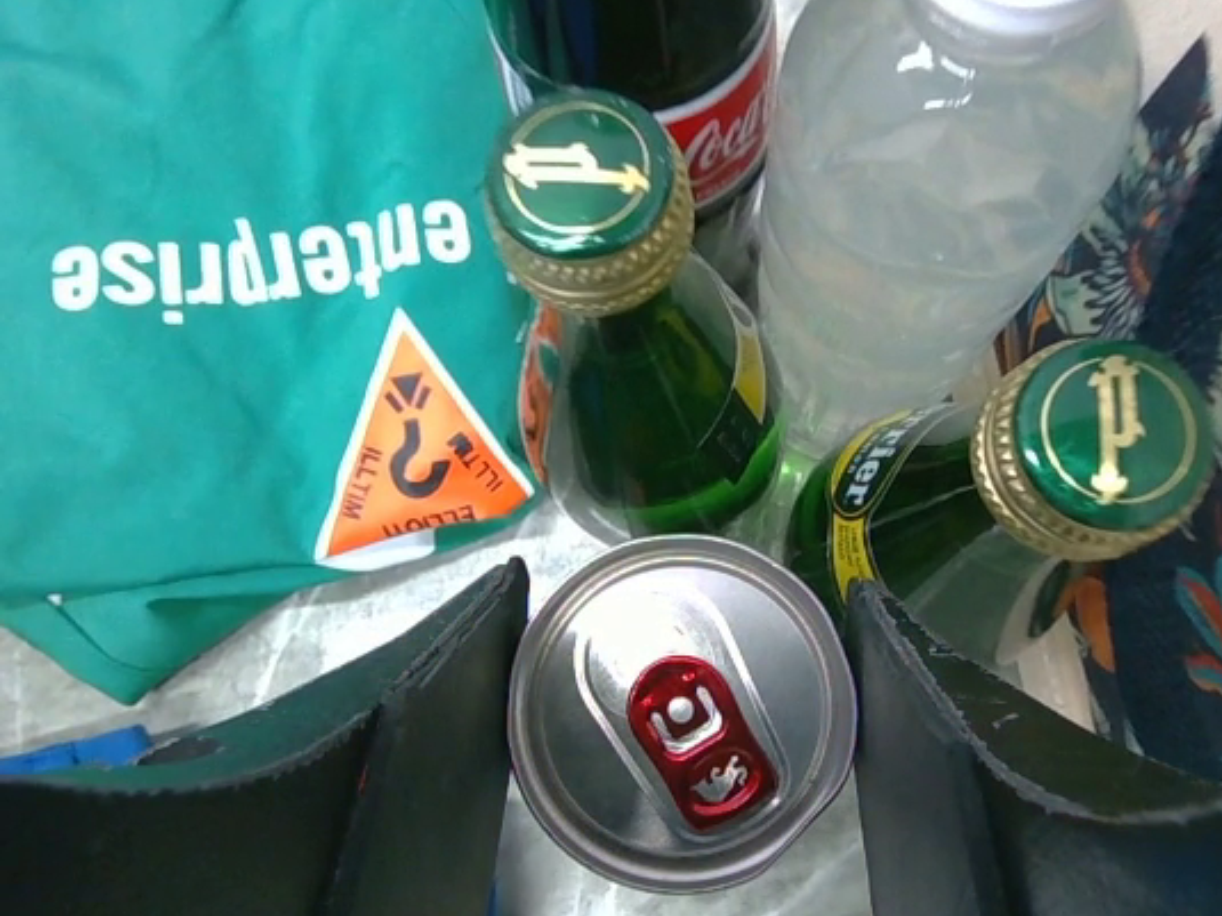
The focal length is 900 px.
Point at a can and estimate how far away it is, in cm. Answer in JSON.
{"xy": [681, 700], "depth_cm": 12.8}
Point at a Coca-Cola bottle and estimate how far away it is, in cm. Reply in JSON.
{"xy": [656, 19], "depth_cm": 14.9}
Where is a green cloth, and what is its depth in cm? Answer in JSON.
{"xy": [252, 122], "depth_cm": 26.5}
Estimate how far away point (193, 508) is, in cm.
25.1
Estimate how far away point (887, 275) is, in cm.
16.6
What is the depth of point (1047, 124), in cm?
13.8
